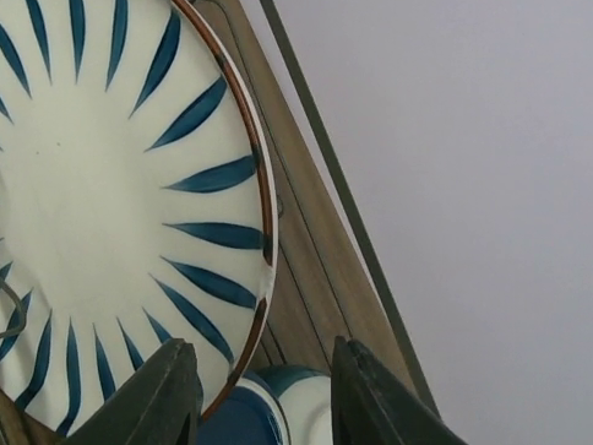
How much is the distance from the point at (213,396) to the point at (591,335)?
a) 36.7 cm
b) 21.6 cm
a
Depth reading at the point at (16,164)?
a) 6.2 cm
b) 11.3 cm
c) 3.4 cm
d) 20.5 cm
d
Roughly how far is the point at (130,98) from the point at (536,345) in the actual scene?
a) 41.7 cm
b) 178.5 cm
c) 86.3 cm
d) 369.3 cm
a
Are the camera and the point at (130,98) separated by more than 14 cm?
a) No
b) Yes
b
Next: the point at (9,272) or the point at (213,396), which is closer to the camera?
a) the point at (213,396)
b) the point at (9,272)
a
